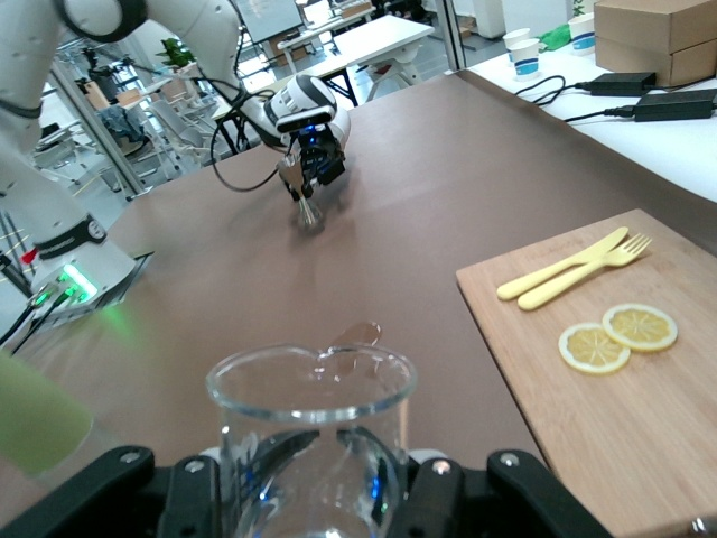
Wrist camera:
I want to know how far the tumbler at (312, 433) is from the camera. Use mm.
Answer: 104 mm from the camera.
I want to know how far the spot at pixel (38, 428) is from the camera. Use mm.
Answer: 398 mm from the camera.
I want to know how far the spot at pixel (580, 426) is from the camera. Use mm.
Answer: 340 mm from the camera.
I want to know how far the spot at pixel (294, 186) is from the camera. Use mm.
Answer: 775 mm from the camera.
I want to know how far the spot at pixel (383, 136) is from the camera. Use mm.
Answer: 1116 mm from the camera.
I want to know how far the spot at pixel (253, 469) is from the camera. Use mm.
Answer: 112 mm from the camera.
